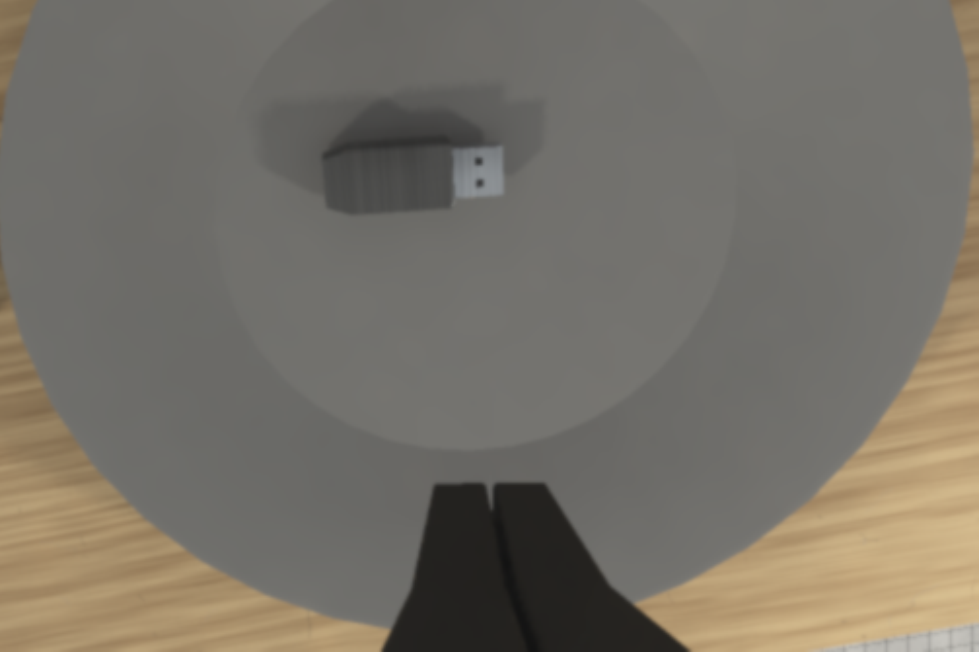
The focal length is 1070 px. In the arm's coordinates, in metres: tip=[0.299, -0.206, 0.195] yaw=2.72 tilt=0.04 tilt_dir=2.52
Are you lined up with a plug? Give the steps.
Plug: pixel (409, 174)
Where the gripper would land: (411, 176)
Gap right in the image ~ 0.000 m
Gap up in the image ~ 0.000 m
Image right, in the arm's axes = (cos(yaw), sin(yaw)) = (cos(2.72), sin(2.72)) = (-0.912, 0.409)
Image up, in the arm's axes = (-sin(yaw), cos(yaw)) = (-0.409, -0.912)
Move = gap right * image right + gap up * image up = 0.000 * (-0.912, 0.409) + 0.000 * (-0.409, -0.912) = (0.000, 0.000) m
Goal = tip + move = (0.299, -0.206) + (0.000, 0.000) = (0.299, -0.206) m
Distance to move = sqrt(0.000**2 + 0.000**2) = 0.000 m
Lined up (within 0.02 m)? 0.000 < 0.02, so yes
